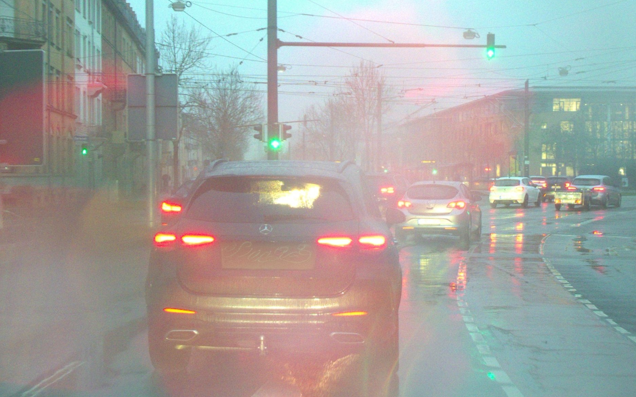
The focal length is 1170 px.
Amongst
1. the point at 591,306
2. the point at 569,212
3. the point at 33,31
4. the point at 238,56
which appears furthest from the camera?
the point at 33,31

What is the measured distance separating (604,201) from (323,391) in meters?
46.3

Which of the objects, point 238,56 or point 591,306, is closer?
point 238,56

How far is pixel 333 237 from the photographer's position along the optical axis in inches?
304

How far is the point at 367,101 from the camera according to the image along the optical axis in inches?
302

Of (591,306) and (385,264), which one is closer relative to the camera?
(385,264)

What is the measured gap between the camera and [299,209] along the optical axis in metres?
7.71

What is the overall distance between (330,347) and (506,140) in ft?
64.2

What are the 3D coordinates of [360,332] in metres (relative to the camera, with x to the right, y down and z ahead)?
(0.28, 0.87, 7.64)

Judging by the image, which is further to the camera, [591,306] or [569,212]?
[569,212]

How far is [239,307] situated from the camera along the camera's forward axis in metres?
7.71

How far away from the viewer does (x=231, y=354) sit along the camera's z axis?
7.65 m

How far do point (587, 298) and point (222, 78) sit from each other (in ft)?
28.5

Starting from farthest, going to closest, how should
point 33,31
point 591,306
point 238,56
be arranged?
point 33,31, point 591,306, point 238,56

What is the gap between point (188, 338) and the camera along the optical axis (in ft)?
25.1

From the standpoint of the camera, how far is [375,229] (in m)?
7.70

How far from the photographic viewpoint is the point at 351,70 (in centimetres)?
763

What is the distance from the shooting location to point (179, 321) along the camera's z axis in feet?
25.4

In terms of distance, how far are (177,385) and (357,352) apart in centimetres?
120

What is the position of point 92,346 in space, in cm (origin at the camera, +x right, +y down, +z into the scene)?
(-150, 98, 776)

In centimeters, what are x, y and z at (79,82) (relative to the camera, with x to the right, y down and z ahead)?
(-1394, -671, 6819)

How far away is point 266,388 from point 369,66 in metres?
2.20

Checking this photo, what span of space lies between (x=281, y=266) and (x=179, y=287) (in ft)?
2.25
